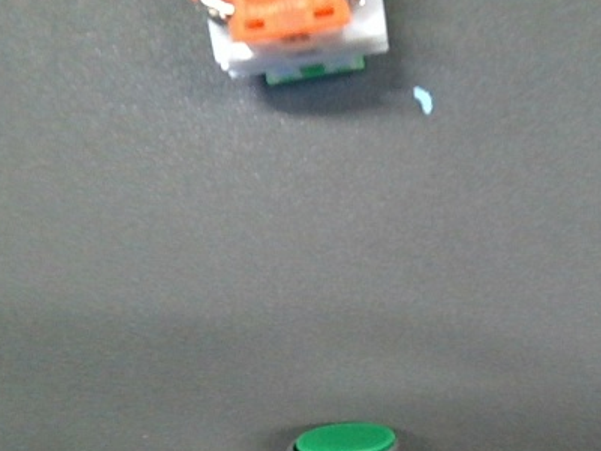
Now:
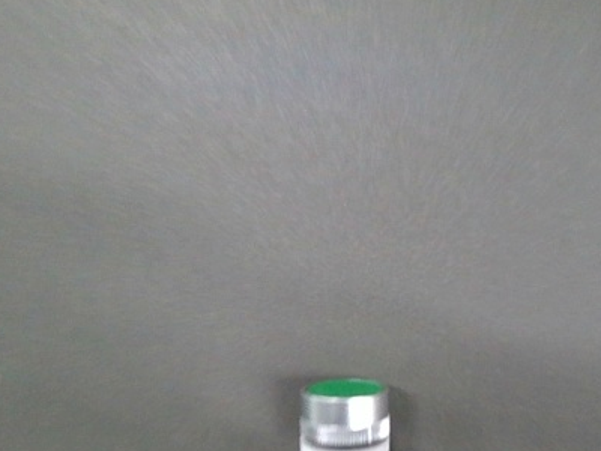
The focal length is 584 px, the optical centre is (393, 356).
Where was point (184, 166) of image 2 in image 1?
out of view
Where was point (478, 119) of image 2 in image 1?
out of view
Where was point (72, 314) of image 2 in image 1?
out of view
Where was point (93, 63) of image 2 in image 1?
out of view
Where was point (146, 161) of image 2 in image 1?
out of view
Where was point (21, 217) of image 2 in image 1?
out of view
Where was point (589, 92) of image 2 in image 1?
out of view
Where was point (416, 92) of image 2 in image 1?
out of view
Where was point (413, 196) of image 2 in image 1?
out of view
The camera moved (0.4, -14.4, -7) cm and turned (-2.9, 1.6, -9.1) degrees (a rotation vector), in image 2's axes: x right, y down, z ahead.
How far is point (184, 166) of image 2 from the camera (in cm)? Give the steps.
Same point in image 1: out of view, so can't triangulate
Depth ≈ 18.1 cm
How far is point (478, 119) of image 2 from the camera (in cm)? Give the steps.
Same point in image 1: out of view, so can't triangulate
Depth ≈ 17.5 cm
